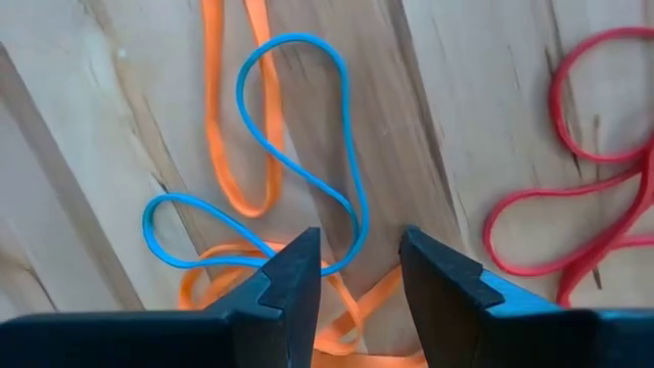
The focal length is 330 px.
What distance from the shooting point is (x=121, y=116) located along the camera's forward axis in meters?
0.11

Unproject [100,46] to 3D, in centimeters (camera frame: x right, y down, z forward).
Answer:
(-7.6, -4.5, 10.7)

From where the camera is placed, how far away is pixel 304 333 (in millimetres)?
74

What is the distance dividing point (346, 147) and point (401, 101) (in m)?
0.02

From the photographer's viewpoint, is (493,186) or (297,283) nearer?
(297,283)

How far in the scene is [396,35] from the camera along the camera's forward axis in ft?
0.31

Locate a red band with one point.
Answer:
(572,205)

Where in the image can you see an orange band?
[240, 134]

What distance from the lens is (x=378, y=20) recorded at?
93mm

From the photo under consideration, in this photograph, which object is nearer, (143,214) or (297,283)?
(297,283)

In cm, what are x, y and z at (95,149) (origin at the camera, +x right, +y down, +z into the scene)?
(-8.6, -1.3, 12.0)

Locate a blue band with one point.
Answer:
(308, 153)

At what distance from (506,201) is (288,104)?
0.243ft

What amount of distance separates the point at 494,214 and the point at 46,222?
0.17 metres

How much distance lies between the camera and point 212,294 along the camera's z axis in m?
0.13

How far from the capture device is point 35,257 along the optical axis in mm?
140

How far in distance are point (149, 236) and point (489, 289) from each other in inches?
4.64

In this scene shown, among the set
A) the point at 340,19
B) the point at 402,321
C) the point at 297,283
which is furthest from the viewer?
the point at 402,321

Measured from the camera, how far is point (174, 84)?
0.353 ft

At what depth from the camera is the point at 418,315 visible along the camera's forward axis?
3.46 inches
